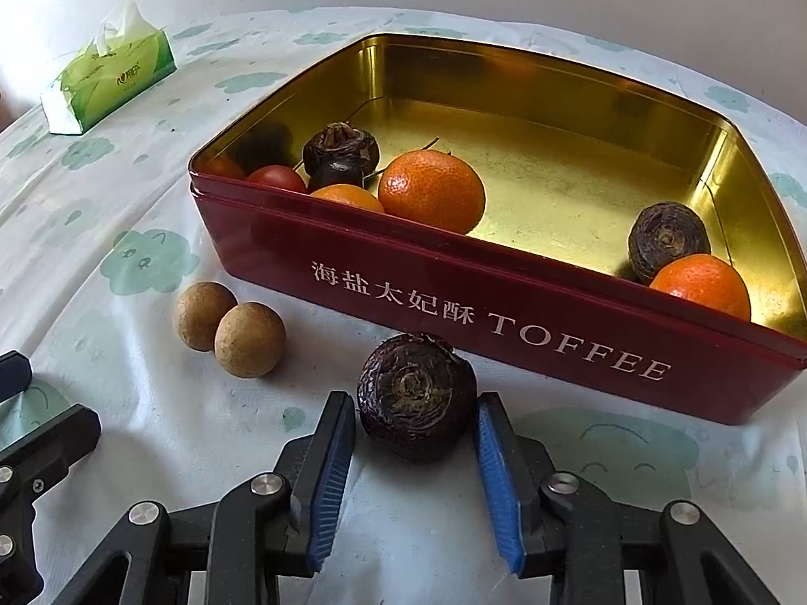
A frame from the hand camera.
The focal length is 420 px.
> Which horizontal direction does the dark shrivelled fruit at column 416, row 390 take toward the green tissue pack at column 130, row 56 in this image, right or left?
Left.
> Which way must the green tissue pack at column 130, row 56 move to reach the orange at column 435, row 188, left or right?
Right.
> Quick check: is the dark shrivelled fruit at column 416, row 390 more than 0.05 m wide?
Nope.
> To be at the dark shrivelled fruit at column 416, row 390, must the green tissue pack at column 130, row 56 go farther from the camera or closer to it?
Closer.
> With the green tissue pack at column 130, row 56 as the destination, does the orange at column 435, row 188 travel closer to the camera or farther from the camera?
Farther.
